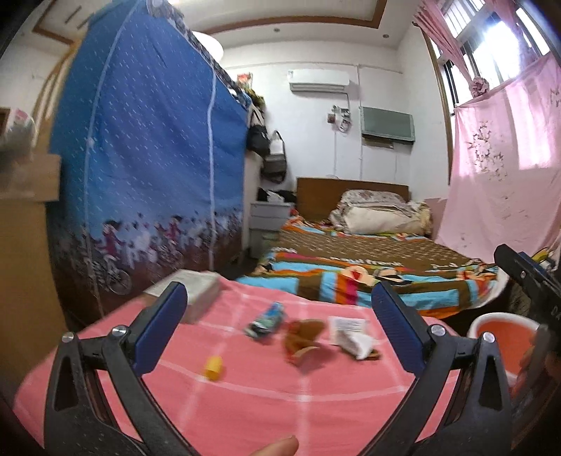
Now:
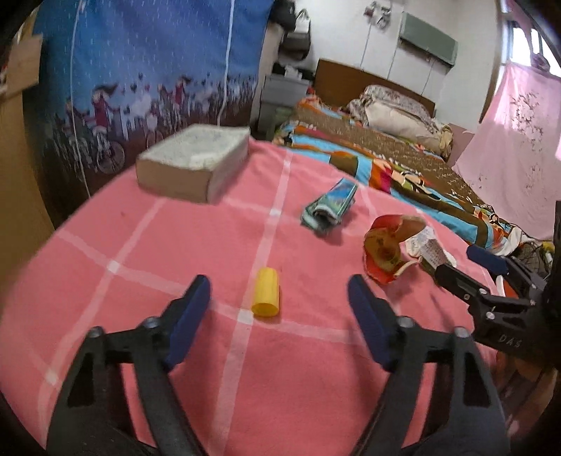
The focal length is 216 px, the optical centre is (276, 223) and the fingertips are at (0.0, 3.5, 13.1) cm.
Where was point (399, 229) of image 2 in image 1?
[300, 329]
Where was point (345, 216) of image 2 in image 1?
[278, 327]
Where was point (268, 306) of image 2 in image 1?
[213, 372]
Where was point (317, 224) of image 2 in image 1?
[255, 334]
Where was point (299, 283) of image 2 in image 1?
[237, 365]
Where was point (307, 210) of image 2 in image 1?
[248, 326]
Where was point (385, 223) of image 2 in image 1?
[291, 327]
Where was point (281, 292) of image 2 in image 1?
[225, 369]
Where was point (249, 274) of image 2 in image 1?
[206, 360]
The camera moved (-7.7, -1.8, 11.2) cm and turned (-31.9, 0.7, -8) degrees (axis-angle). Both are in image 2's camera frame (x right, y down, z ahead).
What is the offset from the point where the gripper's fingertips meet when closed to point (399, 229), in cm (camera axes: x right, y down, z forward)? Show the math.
In image 1: (300, 329)
Lens distortion: too large to triangulate
Depth ≈ 14.1 cm
Right of the camera ≈ 9.0 cm
Down from the camera ≈ 0.4 cm
Offset = (right, down, depth) - fingertips = (9.0, 0.4, 14.1) - (0.0, 3.5, 13.1) = (9.0, -3.1, 1.0) cm
Between the fingers? no
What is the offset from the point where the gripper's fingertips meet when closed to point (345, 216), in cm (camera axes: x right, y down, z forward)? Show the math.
In image 1: (278, 327)
Lens distortion: small
Corrected for the turn = (278, 327) rotated by (31.9, -0.7, 8) degrees = (270, 199)
Parallax in x = 270 - 345 = -75 px
Pixels from centre = 270 - 276 = -6 px
Depth = (focal length * move right - pixels from centre * move ahead) / parallax = (216 * (-7.7) - (-6) * 11.2) / (-75) = (-1663.2 - (-67.2)) / (-75) = -1596 / (-75) = 21.3 cm
Right of the camera ≈ 7.0 cm
Down from the camera ≈ -0.7 cm
Offset = (right, down, depth) - fingertips = (7.0, -0.7, 21.3) - (0.0, 3.5, 13.1) = (7.0, -4.2, 8.2) cm
Between the fingers? no
